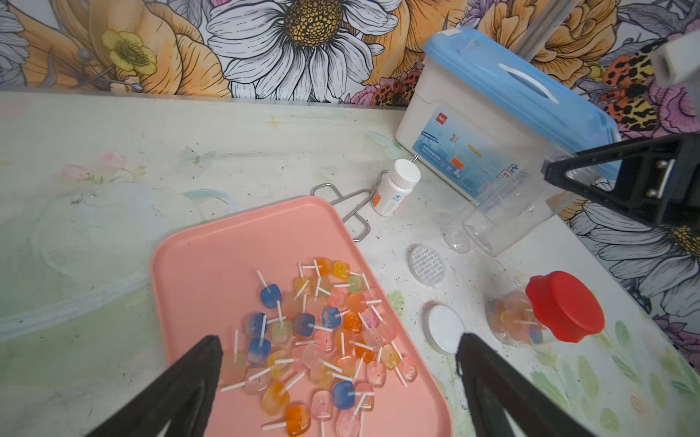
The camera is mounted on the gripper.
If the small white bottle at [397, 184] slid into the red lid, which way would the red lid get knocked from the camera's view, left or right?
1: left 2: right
2: right
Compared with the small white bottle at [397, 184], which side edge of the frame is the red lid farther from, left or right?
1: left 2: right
1: left
